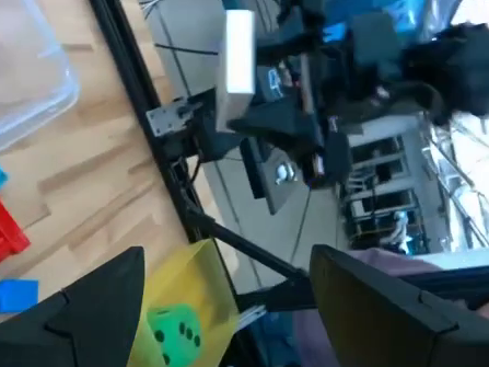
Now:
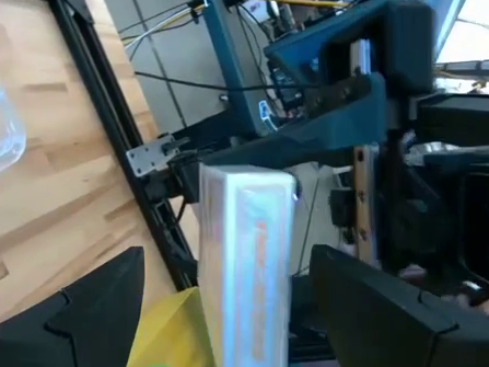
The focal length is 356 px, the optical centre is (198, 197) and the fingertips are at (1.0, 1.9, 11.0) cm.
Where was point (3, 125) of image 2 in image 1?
[60, 75]
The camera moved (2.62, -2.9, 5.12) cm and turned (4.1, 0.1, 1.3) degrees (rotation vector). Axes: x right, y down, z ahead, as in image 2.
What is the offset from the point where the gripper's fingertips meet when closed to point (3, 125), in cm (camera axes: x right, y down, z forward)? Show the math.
In image 1: (60, 75)
Lens distortion: small
Without the rotation = (60, 75) rotated by (-4.1, -0.1, -1.3) degrees = (60, 106)
Disparity in x = 60 - 3 = 57 px
Pixels from centre = 60 - 198 = -138 px
Depth = (focal length * move right - pixels from centre * move ahead) / disparity = (356 * 2.62 - (-138) * 5.12) / 57 = (932.72 - (-706.56)) / 57 = 1639.28 / 57 = 28.8 cm
Right of the camera = (x - centre x) * depth / focal length = (3 - 198) * 28.8 / 356 = -15.8 cm
Down from the camera = (y - centre y) * depth / focal length = (125 - 197) * 28.8 / 356 = -5.8 cm
Offset = (right, down, depth) - fingertips = (-15.8, -5.8, 28.8) - (1.0, 1.9, 11.0) = (-16.8, -7.7, 17.8) cm
Between the fingers? no
